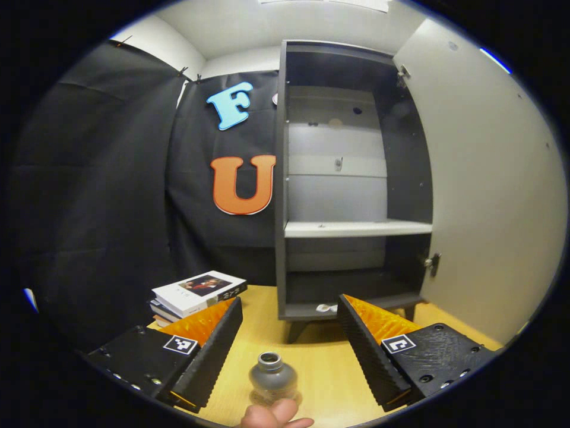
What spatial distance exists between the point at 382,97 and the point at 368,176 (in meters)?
0.361

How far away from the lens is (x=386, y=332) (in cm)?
8.0

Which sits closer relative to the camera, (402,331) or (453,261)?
(402,331)

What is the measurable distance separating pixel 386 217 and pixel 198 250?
80.6 cm

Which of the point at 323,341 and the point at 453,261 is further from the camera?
the point at 323,341

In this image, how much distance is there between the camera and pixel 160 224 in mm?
738

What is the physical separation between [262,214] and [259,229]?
7.1cm

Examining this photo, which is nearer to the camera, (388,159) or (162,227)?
(388,159)

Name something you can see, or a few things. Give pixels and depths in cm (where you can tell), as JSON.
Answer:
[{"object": "silver bottle", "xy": [271, 378]}, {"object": "wooden table", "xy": [325, 368]}, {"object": "grey cabinet", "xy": [343, 196], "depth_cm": 59.0}]

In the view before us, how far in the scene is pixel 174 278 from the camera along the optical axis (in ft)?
2.557

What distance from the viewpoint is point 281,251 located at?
332 millimetres

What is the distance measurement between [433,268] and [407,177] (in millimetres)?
291

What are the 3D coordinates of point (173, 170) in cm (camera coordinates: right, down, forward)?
(-54.4, -23.7, 79.1)

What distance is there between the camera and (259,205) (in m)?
0.785

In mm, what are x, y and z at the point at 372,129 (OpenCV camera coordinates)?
(319, -355, 584)

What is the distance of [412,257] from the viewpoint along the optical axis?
40.5cm

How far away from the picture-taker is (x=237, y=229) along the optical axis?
0.788m

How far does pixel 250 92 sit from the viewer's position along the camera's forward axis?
79.4cm
